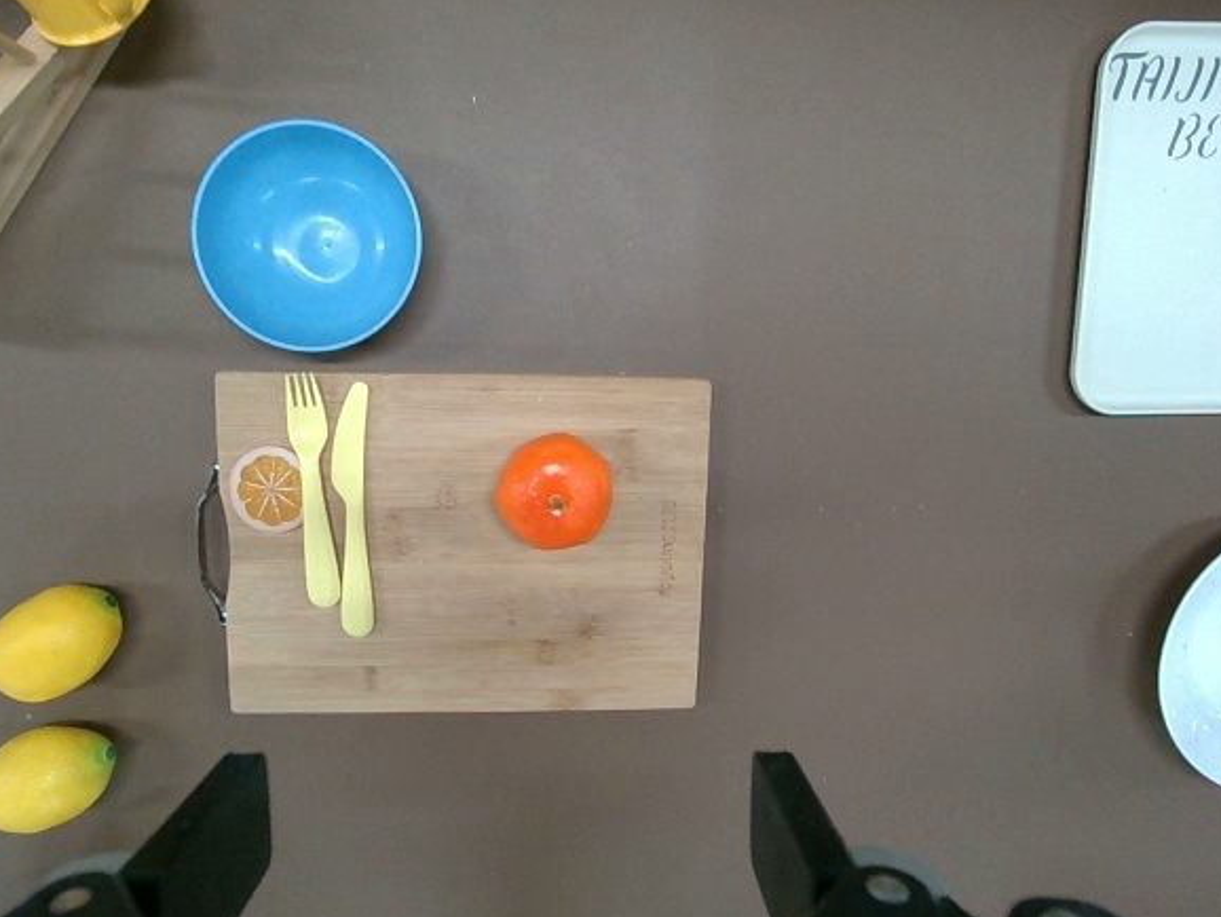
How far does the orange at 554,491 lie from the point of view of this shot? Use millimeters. Depth: 502 millimeters.
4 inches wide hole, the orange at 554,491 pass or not Yes
